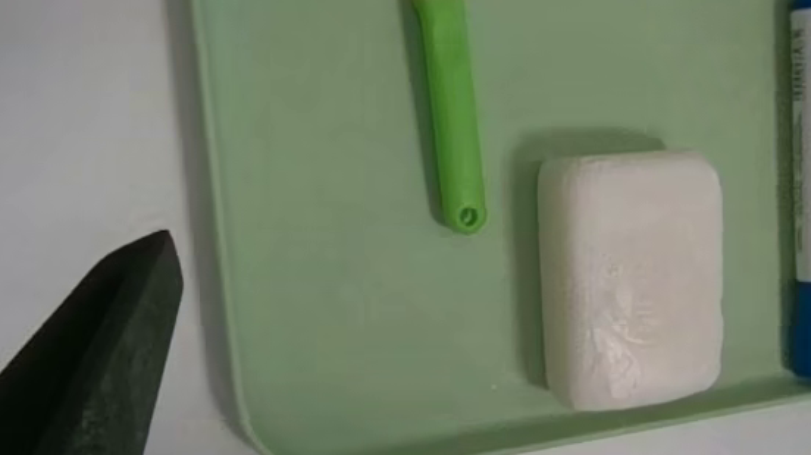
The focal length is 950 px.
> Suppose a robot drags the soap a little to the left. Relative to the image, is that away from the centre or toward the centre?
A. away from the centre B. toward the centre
B
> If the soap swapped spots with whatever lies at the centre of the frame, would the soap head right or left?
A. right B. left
B
